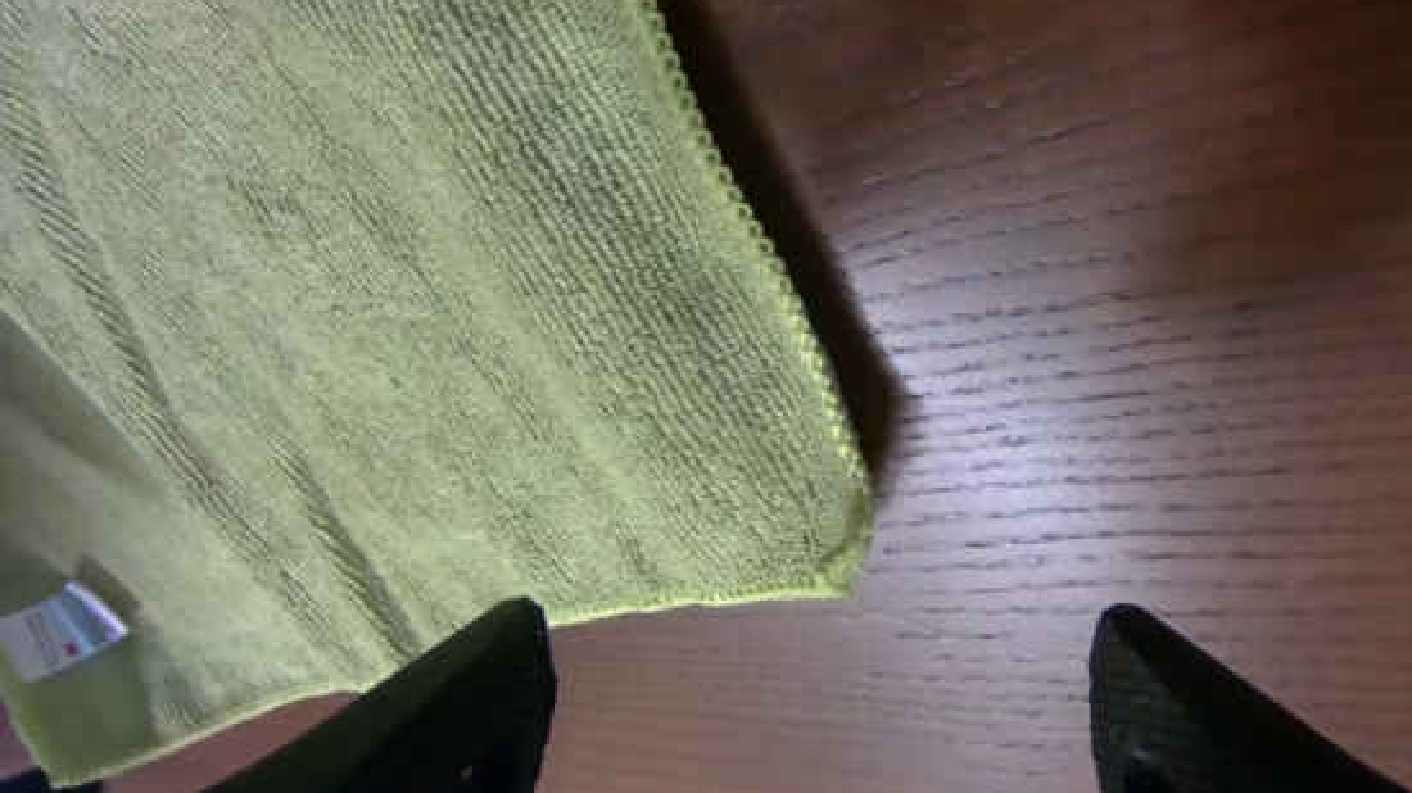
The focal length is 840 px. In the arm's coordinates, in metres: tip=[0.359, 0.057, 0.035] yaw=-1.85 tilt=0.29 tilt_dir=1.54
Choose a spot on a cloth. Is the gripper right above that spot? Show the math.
Cloth: at (419, 378)
Going straight down, the gripper lands at: (897, 440)
Error right in the picture ≈ -0.095 m
Error up in the picture ≈ -0.005 m, ignoring height (the point only appears above the landing spot because of the viewpoint)
Picture right, in the arm's axes = (cos(yaw), sin(yaw)) = (cos(-1.85), sin(-1.85)) = (-0.276, -0.961)
Picture up, in the arm's axes = (-sin(yaw), cos(yaw)) = (0.961, -0.276)
Move = error right × picture right + error up × picture up = -0.095 × (-0.276, -0.961) + (-0.005) × (0.961, -0.276) = (0.021, 0.093) m
New position = tip + move = (0.359, 0.057) + (0.021, 0.093) = (0.380, 0.150) m
Length of the move = √(0.021² + 0.093²) = 0.095 m
Lined up (within 0.02 m)? 0.095 ≥ 0.02, so no
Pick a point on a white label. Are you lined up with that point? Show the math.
White label: at (55, 635)
Going straight down, the gripper lands at: (897, 440)
Error right in the picture ≈ -0.249 m
Error up in the picture ≈ -0.115 m
Picture right, in the arm's axes = (cos(yaw), sin(yaw)) = (cos(-1.85), sin(-1.85)) = (-0.276, -0.961)
Picture up, in the arm's axes = (-sin(yaw), cos(yaw)) = (0.961, -0.276)
Move = error right × picture right + error up × picture up = -0.249 × (-0.276, -0.961) + (-0.115) × (0.961, -0.276) = (-0.042, 0.271) m
New position = tip + move = (0.359, 0.057) + (-0.042, 0.271) = (0.317, 0.328) m
Length of the move = √((-0.042)² + 0.271²) = 0.274 m
Lined up (within 0.02 m)? 0.274 ≥ 0.02, so no
